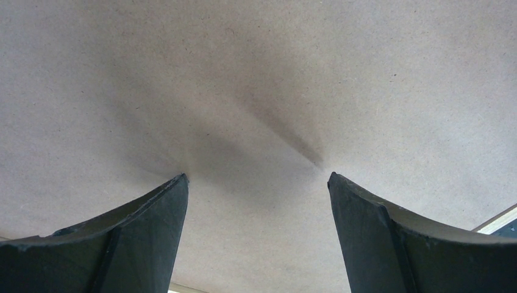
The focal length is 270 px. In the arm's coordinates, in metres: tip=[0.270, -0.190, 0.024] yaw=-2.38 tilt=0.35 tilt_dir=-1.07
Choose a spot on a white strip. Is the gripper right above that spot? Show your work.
White strip: pixel (505, 218)
Where the gripper would land: (257, 165)
Error right in the image: about 0.209 m
Error up in the image: about -0.072 m
Image right, in the arm's axes = (cos(yaw), sin(yaw)) = (cos(-2.38), sin(-2.38)) = (-0.724, -0.690)
Image up, in the arm's axes = (-sin(yaw), cos(yaw)) = (0.690, -0.724)
Move = error right * image right + error up * image up = 0.209 * (-0.724, -0.690) + (-0.072) * (0.690, -0.724) = (-0.201, -0.092) m
Goal = tip + move = (0.270, -0.190) + (-0.201, -0.092) = (0.069, -0.282) m
Distance to move = sqrt((-0.201)^2 + (-0.092)^2) = 0.221 m
Lined up (within 0.02 m)? 0.221 >= 0.02, so no
